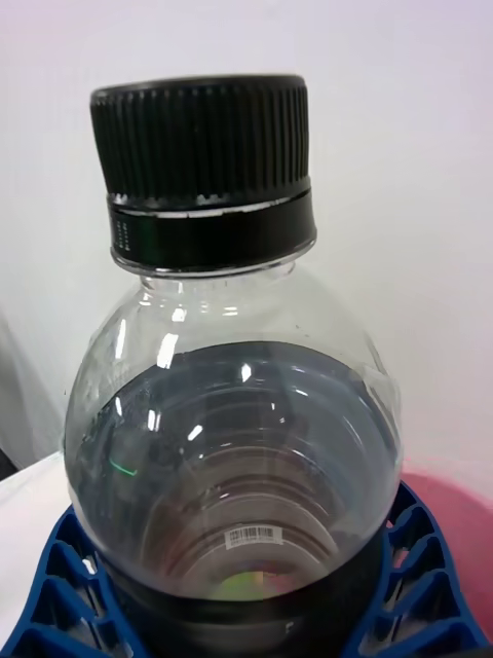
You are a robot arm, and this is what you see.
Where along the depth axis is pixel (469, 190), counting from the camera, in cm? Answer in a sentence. Judging by eye, pixel (469, 190) is 25.6 cm from the camera.
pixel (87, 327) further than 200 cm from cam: No.
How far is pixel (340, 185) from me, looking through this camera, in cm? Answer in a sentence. In this image, the depth of pixel (340, 185) is roughly 31.5 cm.
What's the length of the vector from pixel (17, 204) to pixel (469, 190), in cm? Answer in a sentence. The actual distance between pixel (17, 204) and pixel (469, 190) is close to 76.3 cm.
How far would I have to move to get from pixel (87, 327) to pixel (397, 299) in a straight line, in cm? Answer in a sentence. Measured in 3D, the distance from pixel (87, 327) to pixel (397, 299) is 59.7 cm.
